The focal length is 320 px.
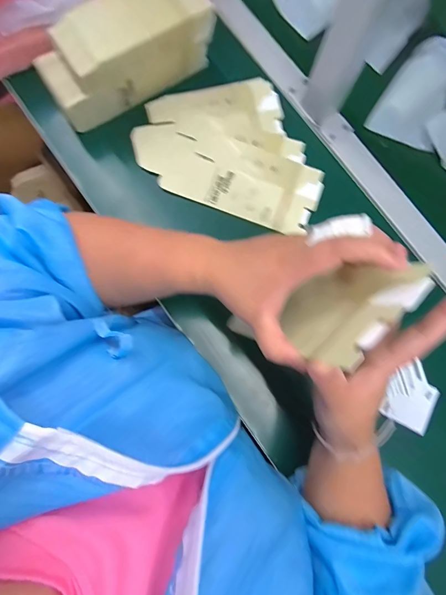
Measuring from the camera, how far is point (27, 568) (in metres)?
0.143

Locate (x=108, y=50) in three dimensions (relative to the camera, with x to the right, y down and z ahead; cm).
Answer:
(-11.6, -25.0, 32.4)

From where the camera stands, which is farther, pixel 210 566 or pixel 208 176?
pixel 208 176

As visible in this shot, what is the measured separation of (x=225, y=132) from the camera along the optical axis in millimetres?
412

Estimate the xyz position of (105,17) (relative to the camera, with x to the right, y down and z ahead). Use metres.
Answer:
(-0.118, -0.282, 0.322)

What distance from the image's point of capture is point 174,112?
41.8 cm

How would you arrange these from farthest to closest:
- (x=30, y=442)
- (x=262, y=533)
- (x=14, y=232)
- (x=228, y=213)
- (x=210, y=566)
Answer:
1. (x=228, y=213)
2. (x=14, y=232)
3. (x=262, y=533)
4. (x=210, y=566)
5. (x=30, y=442)

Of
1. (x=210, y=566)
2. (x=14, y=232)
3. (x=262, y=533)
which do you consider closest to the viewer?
(x=210, y=566)

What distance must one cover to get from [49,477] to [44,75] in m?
0.412

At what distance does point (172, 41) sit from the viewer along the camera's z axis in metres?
0.356

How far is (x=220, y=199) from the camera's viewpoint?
1.314 feet

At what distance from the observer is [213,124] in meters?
0.413

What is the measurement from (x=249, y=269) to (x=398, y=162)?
34.5 cm

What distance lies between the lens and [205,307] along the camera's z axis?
16.80 inches

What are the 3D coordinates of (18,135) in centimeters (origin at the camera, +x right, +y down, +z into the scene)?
(-50.2, -39.8, 78.5)

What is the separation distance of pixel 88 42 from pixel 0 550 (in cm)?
41.6

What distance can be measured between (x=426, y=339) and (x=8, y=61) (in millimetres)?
555

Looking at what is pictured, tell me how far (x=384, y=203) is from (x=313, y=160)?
10.6 centimetres

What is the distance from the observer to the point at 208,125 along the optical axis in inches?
16.24

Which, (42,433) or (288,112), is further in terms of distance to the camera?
(288,112)

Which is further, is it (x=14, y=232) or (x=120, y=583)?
(x=14, y=232)

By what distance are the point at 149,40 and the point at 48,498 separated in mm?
409

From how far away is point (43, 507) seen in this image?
0.152m
